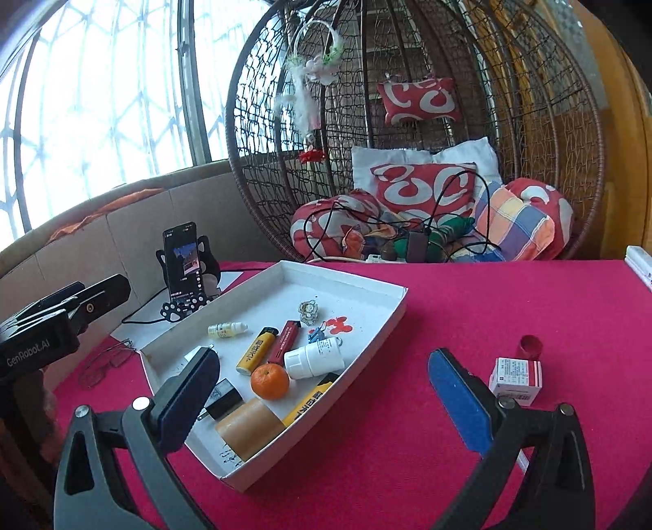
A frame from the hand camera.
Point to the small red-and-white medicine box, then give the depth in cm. x=516, y=378, 16 cm
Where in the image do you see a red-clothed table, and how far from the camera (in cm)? x=448, y=310, 31 cm
